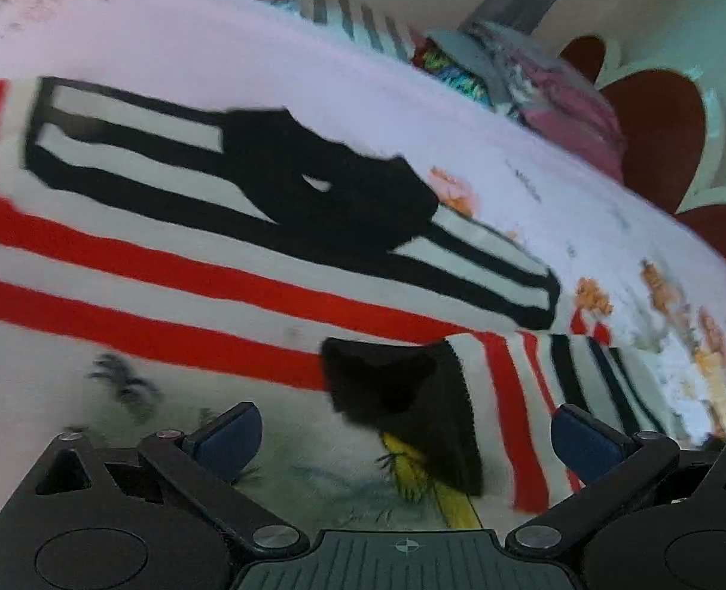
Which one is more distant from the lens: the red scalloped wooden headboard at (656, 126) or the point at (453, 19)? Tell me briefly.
The point at (453, 19) is deeper.
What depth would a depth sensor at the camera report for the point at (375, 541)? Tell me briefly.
That's 2.4 inches.
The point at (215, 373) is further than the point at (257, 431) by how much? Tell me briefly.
The gap is 1.4 inches.
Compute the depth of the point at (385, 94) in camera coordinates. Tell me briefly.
About 15.6 inches.
